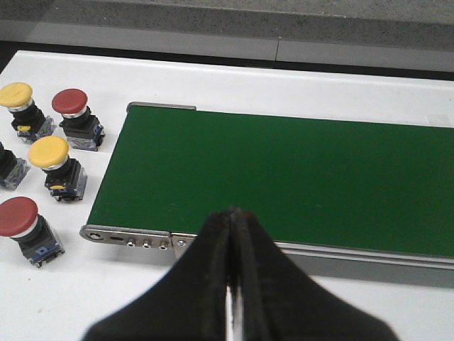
Would the yellow button near (x=47, y=152) make it through a 2 centimeters-wide passage? (yes/no)
no
Report the depth value at the green conveyor belt near (x=342, y=184). (Unit: centimetres) Just the number.
33.8
Report the depth value at the red button near (x=19, y=209). (Unit: centimetres) Just the number.
31.0
